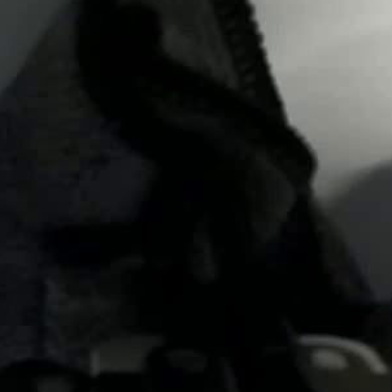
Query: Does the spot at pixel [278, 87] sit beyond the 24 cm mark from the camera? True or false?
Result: false
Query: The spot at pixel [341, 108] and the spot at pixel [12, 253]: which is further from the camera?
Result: the spot at pixel [341, 108]
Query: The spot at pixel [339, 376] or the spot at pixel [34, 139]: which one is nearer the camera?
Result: the spot at pixel [339, 376]
